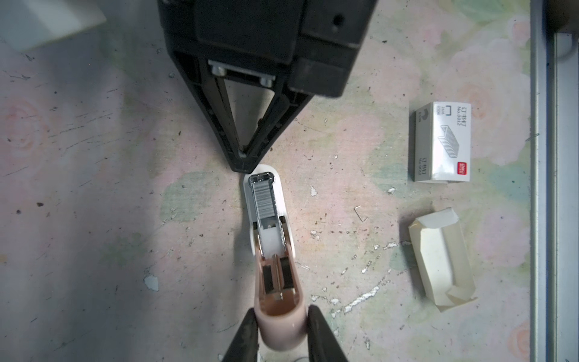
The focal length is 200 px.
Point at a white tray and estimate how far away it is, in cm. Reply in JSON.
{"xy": [442, 260], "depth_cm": 16.2}
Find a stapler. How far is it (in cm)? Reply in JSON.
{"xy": [269, 225], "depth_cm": 13.1}
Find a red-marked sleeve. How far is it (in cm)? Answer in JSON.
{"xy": [443, 147], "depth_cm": 14.7}
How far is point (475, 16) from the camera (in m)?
0.169
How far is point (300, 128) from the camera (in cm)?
15.8
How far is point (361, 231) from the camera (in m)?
0.160
